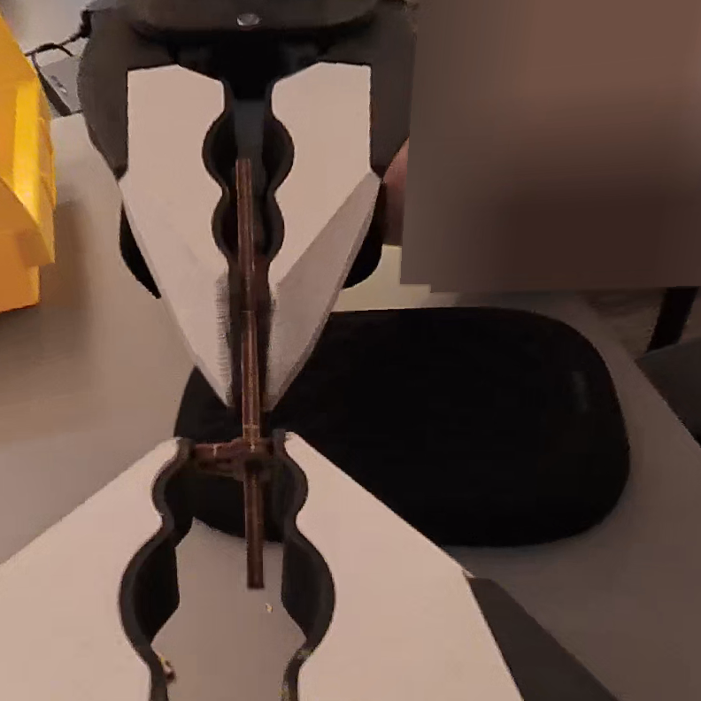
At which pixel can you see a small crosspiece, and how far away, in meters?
(220, 454), 0.138 meters

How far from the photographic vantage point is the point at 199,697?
0.225 metres

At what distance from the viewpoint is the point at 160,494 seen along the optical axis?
0.109 meters

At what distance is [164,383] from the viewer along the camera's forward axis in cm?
35.3

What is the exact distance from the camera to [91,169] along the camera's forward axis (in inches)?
21.04

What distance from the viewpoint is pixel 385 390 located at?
314 millimetres

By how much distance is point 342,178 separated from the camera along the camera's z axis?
18.0 cm

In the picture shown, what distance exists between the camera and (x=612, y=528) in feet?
0.920
